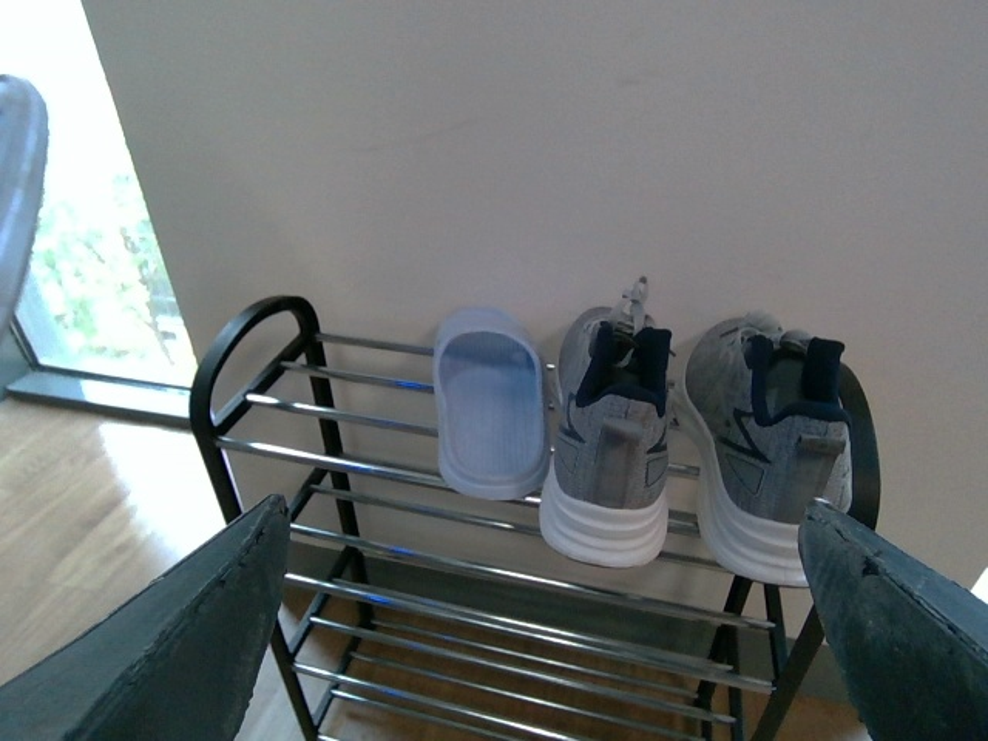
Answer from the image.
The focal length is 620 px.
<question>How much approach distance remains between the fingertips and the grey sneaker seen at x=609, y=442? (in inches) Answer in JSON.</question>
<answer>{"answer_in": 8.8}</answer>
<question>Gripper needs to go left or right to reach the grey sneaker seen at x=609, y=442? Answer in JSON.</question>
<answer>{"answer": "right"}</answer>
